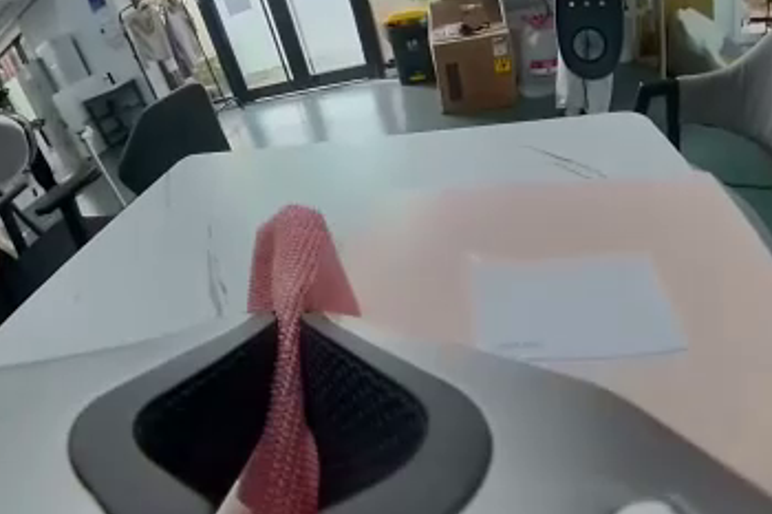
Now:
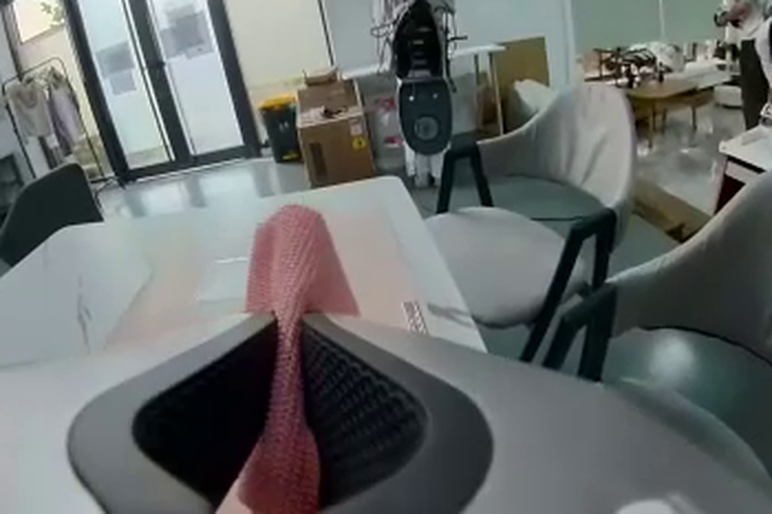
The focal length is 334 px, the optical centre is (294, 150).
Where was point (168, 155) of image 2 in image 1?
[287, 75]
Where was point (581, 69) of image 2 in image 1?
[745, 6]
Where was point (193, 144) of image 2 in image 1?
[312, 64]
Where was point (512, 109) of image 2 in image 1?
[677, 41]
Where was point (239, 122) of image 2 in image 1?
[361, 40]
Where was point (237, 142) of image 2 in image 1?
[359, 61]
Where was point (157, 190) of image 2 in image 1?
[276, 111]
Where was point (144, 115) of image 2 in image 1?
[261, 35]
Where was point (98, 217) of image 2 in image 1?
[221, 142]
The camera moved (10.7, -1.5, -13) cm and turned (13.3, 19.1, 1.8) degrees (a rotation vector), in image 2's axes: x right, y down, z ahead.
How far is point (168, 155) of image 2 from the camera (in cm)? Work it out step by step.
In image 1: (287, 75)
Lens distortion: small
Without the rotation = (287, 75) rotated by (-13.3, -19.1, -1.8) degrees = (170, 154)
Parallax in x = 170 − 168 = 2 px, too small to triangulate
Depth by eye ≈ 336.2 cm
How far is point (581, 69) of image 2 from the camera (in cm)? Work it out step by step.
In image 1: (745, 6)
Lens distortion: too large to triangulate
Depth by eye ≈ 259.4 cm
